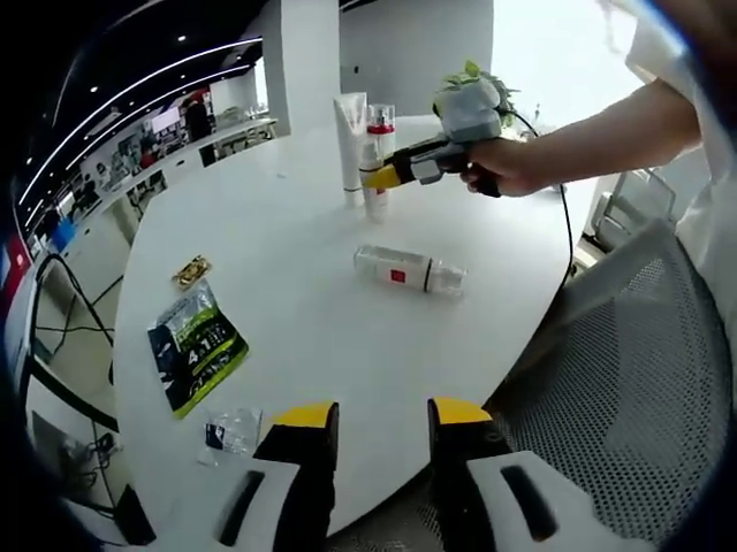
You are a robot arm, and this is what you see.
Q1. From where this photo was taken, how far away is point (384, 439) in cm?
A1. Roughly 15.7cm.

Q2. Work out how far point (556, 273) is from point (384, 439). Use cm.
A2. About 30.6cm, straight-line.

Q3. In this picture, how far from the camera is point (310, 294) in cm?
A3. Depth: 25.4cm.

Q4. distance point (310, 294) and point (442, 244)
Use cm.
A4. Close to 18.1cm.

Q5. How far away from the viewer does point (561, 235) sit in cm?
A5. About 34.5cm from the camera.

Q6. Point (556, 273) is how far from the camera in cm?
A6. Around 27.7cm.

